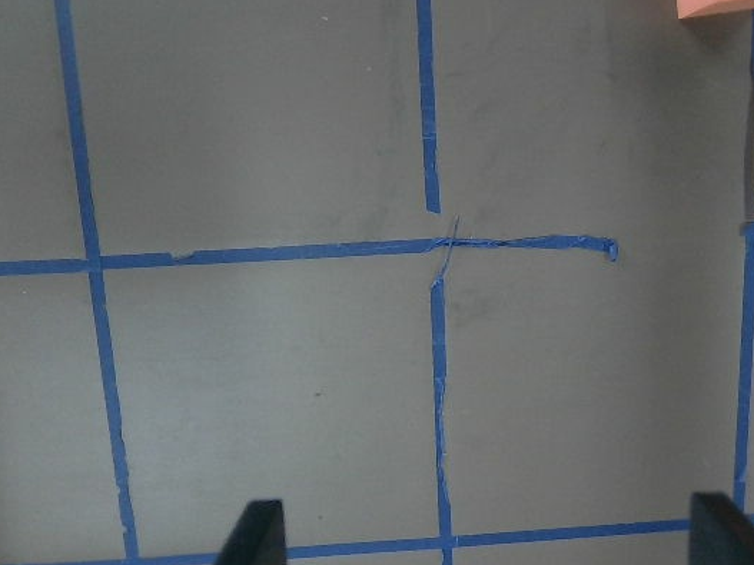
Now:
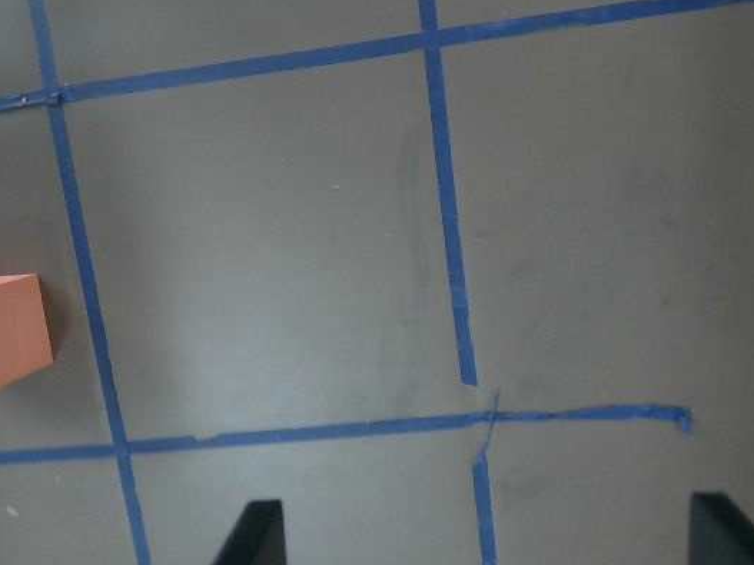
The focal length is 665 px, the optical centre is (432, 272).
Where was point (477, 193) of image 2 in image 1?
[451, 36]
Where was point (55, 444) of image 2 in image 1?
[25, 257]
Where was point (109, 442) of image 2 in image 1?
[82, 256]
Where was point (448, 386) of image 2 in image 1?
[414, 213]
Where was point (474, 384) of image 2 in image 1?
[437, 211]
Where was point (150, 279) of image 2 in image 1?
[138, 96]
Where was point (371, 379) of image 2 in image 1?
[344, 203]
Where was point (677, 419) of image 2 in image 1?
[606, 250]
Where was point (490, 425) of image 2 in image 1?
[448, 250]
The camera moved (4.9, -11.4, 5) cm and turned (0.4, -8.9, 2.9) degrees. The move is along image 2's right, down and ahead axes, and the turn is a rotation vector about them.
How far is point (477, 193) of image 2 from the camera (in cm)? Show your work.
Same point in image 1: (451, 36)
Lens distortion: small
With the camera's turn undone = (451, 36) rotated by (-0.4, 8.9, -2.9) degrees = (543, 34)
Disparity in y = 34 − 193 = -159 px
Pixels from centre = 34 − 272 = -238 px
Depth = (focal length × move down − pixels from centre × move ahead) / disparity = (665 × (-11.4) − (-238) × 5) / (-159) = (-7581 − (-1190)) / (-159) = -6391 / (-159) = 40.2 cm
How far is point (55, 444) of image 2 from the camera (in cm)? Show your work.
Same point in image 1: (25, 257)
Lens distortion: small
With the camera's turn undone = (25, 257) rotated by (-0.4, 8.9, -2.9) degrees = (155, 279)
Disparity in y = 279 − 444 = -165 px
Pixels from centre = 279 − 272 = 7 px
Depth = (focal length × move down − pixels from centre × move ahead) / disparity = (665 × (-11.4) − 7 × 5) / (-165) = (-7581 − 35) / (-165) = -7616 / (-165) = 46.2 cm
